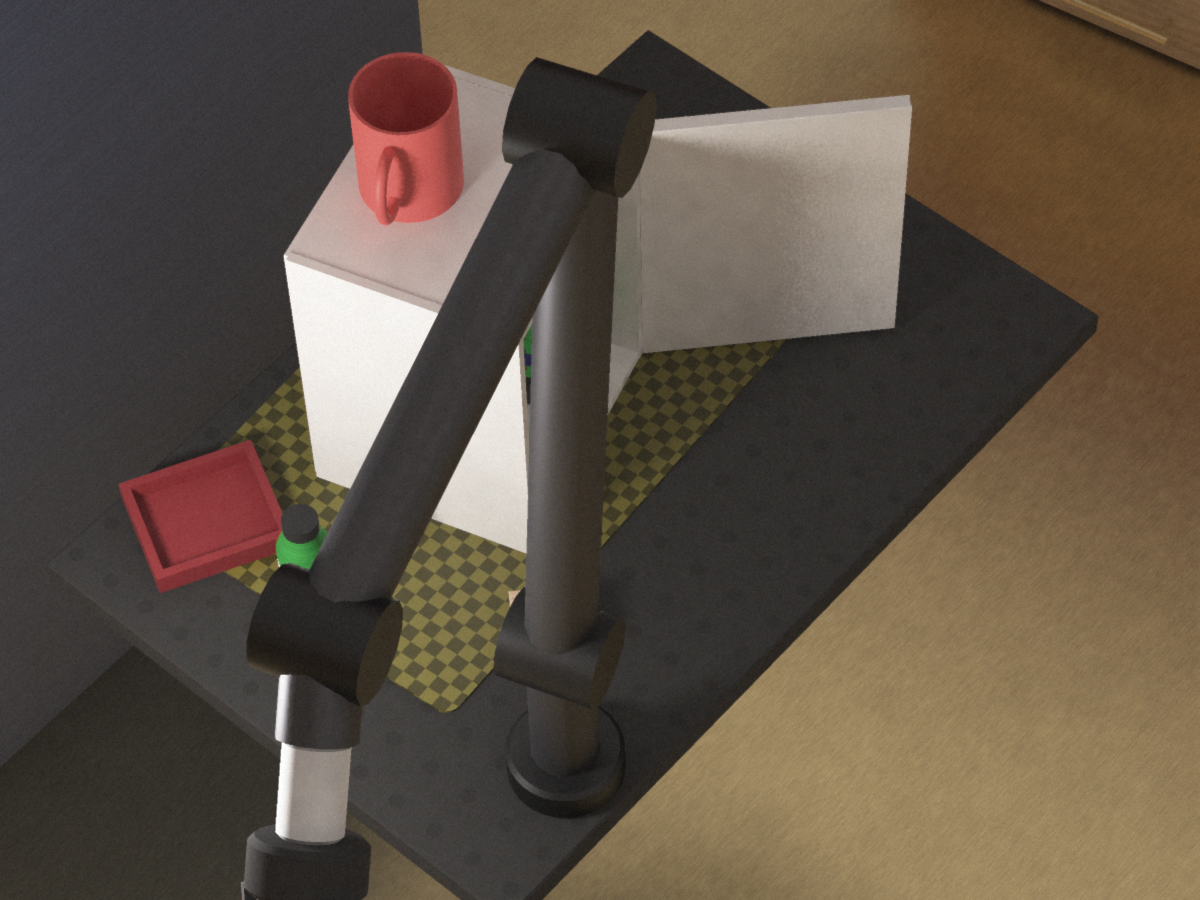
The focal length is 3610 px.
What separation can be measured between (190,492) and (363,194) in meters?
0.352

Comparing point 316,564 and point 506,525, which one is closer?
point 316,564

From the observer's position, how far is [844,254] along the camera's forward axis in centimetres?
303.2

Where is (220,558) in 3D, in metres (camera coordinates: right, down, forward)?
(-0.313, 0.089, 2.979)

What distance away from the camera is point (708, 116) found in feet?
9.459

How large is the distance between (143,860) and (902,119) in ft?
4.279

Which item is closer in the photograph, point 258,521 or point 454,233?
point 454,233

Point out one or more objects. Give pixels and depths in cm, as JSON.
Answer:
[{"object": "tray", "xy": [204, 515], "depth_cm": 302.5}]

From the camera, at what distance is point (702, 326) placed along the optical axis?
309.2 cm

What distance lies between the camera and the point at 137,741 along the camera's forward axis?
382.3cm

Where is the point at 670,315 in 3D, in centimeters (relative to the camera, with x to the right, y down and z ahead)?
(6.0, -11.4, 307.4)

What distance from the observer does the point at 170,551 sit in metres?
3.005

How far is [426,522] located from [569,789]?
0.553m

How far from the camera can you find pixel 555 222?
2316 millimetres

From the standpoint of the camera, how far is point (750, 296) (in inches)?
120.65

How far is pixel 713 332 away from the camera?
10.172 ft

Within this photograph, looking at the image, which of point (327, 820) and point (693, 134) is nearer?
point (327, 820)

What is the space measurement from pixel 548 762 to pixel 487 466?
0.253m
